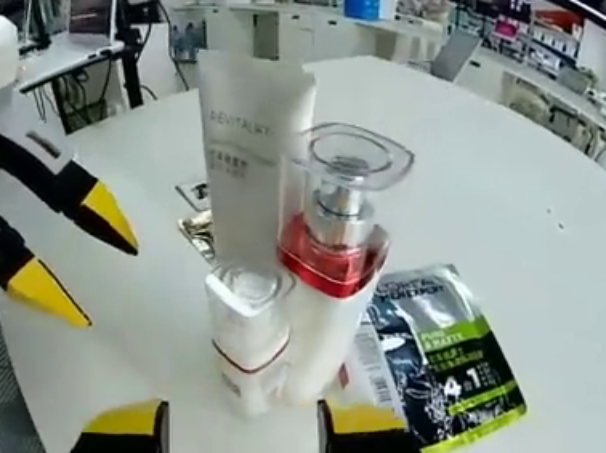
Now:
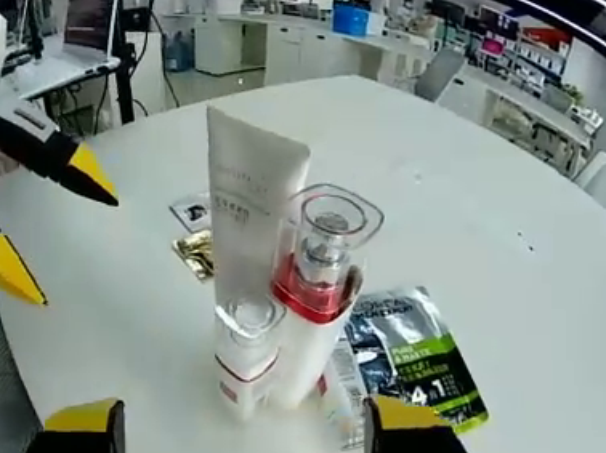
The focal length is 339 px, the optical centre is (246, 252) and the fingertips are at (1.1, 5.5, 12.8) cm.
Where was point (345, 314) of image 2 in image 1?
[368, 290]
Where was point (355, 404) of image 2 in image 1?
[383, 398]
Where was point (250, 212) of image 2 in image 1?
[249, 163]
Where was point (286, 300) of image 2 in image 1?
[296, 268]
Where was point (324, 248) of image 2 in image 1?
[341, 193]
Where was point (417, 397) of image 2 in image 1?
[450, 389]
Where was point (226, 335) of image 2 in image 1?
[224, 314]
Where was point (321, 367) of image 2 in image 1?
[342, 354]
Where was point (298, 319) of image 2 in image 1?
[312, 291]
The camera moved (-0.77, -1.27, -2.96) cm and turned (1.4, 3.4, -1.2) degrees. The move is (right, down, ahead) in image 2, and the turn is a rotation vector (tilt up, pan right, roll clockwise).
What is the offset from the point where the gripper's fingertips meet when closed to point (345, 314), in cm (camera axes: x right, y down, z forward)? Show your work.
In image 1: (368, 290)
Lens distortion: too large to triangulate
Depth ~ 16.1 cm
Right of the camera ~ 4.9 cm
Down from the camera ~ 3.1 cm
Offset = (right, down, depth) - fingertips = (4.9, 3.1, 16.1) - (1.1, 5.5, 12.8) = (3.8, -2.4, 3.3) cm
Between the fingers? no
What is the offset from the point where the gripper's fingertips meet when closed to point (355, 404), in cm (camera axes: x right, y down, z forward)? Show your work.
In image 1: (383, 398)
Lens distortion: too large to triangulate
Depth ~ 20.6 cm
Right of the camera ~ 7.5 cm
Down from the camera ~ 10.4 cm
Offset = (right, down, depth) - fingertips = (7.5, 10.4, 20.6) - (1.1, 5.5, 12.8) = (6.4, 4.9, 7.8) cm
Between the fingers? no
